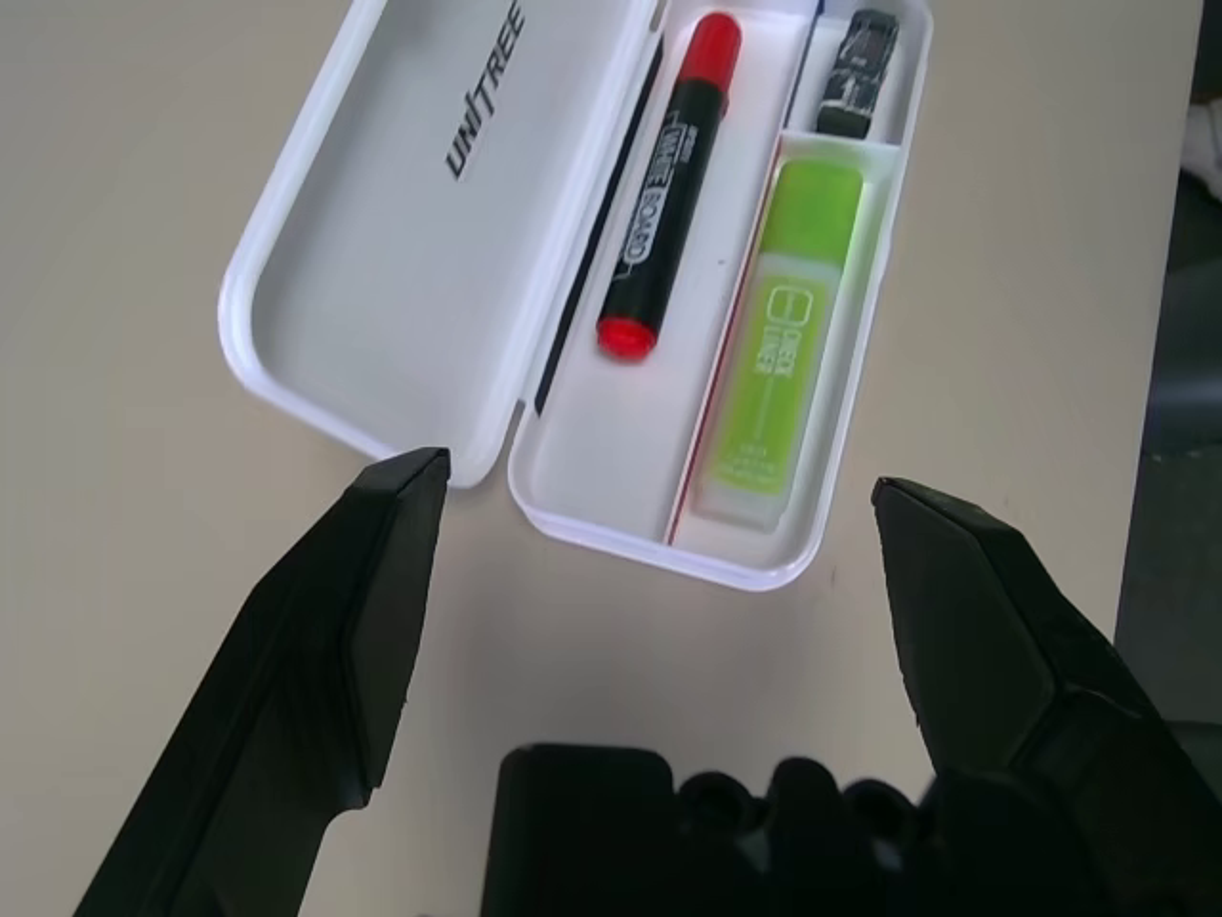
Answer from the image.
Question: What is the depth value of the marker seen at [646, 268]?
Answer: I'd estimate 22.1 centimeters.

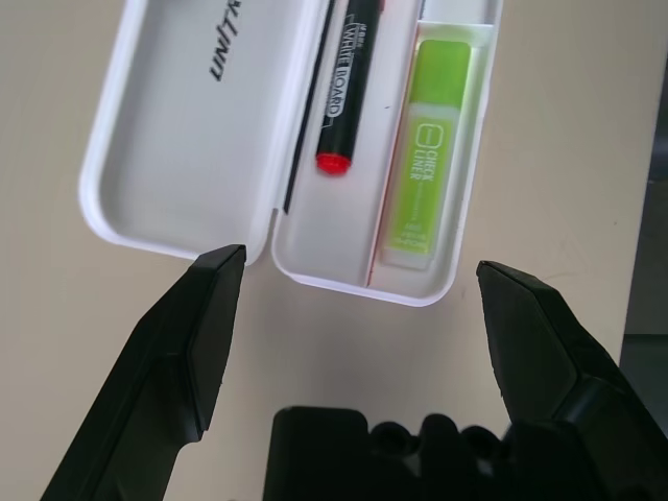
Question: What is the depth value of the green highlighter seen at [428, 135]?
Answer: I'd estimate 19.4 centimeters.

